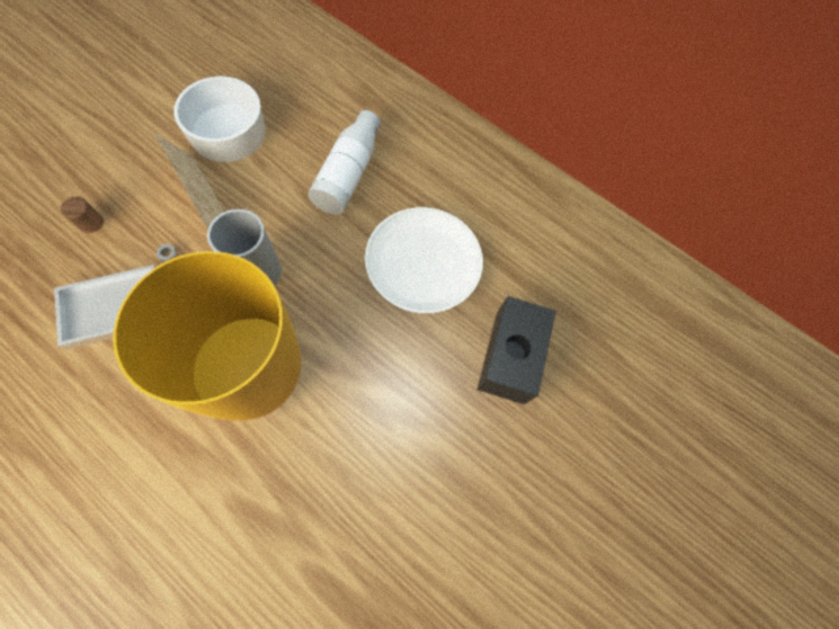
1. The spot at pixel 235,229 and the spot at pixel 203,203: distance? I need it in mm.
70 millimeters.
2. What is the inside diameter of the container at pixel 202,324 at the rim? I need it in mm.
125 millimeters.
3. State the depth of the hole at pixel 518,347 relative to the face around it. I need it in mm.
24 millimeters.
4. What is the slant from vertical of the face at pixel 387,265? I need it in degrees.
89 degrees.
